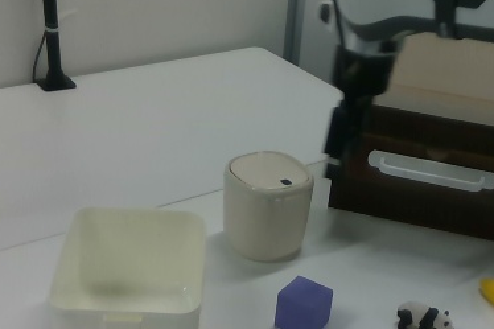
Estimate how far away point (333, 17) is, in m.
0.980
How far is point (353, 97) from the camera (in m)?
0.989
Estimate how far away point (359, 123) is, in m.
1.010
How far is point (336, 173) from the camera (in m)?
1.029
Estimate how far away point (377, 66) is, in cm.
96.7
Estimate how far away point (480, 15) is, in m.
0.724
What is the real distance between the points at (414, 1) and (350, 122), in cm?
22.6
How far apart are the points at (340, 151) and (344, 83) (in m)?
0.082
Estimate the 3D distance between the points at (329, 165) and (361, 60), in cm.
13.8
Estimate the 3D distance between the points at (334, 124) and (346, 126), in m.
0.015
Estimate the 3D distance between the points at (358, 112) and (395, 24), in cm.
21.8
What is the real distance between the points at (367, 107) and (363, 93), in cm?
3.2
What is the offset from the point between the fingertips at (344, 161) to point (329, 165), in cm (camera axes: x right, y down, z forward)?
-2.3, 1.0, -4.6
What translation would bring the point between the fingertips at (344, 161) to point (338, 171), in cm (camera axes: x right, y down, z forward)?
-1.1, 1.7, -5.5
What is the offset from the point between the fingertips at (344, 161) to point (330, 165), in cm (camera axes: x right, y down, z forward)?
-2.1, 1.1, -5.5
